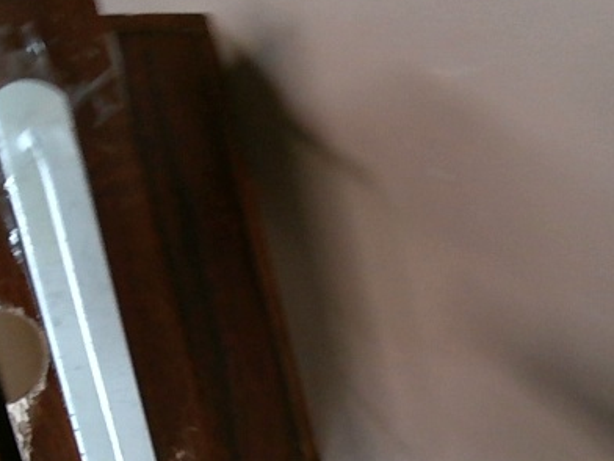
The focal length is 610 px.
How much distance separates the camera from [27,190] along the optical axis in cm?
25.2

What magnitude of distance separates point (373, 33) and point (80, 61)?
0.436 feet

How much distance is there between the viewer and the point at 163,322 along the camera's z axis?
297 mm

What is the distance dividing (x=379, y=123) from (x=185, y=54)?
7.56 inches

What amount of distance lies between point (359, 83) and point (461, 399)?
0.552ft

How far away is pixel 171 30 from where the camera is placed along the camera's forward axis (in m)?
0.43

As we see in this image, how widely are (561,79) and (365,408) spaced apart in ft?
0.82

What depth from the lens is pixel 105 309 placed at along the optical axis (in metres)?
0.26

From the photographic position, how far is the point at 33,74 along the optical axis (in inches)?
10.45

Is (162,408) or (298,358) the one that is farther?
(298,358)

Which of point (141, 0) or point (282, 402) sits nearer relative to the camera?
point (282, 402)

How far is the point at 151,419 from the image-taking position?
28.7cm

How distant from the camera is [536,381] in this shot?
25.6 cm

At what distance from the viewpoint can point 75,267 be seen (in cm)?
25.5

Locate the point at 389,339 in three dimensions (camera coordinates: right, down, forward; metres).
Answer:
(0.048, 0.063, 0.345)

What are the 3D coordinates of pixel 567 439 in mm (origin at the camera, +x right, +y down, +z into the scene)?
(112, 90, 249)

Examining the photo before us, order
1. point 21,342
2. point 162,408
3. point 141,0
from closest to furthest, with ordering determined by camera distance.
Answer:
1. point 21,342
2. point 162,408
3. point 141,0

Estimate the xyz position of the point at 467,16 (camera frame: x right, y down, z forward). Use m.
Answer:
(0.064, -0.084, 0.241)

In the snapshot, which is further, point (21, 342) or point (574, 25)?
point (21, 342)

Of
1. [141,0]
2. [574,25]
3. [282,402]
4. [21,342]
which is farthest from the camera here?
[141,0]

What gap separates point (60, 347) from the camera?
259 mm

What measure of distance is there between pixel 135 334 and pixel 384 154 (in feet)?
0.49
